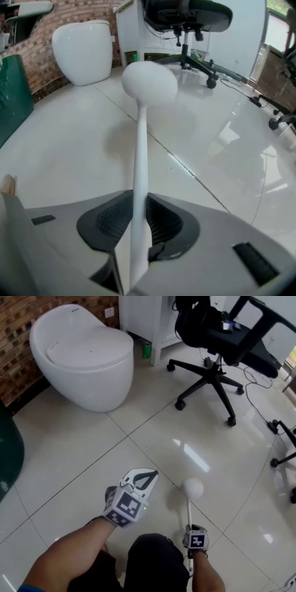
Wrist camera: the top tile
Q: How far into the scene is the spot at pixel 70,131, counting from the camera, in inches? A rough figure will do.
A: 10in
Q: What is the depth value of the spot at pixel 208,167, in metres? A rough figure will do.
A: 0.19m
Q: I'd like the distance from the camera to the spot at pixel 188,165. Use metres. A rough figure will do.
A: 0.19m
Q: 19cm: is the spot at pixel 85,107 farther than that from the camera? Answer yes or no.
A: yes
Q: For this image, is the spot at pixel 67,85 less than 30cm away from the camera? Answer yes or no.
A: no
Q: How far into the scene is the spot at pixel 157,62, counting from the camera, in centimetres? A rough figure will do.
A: 50cm
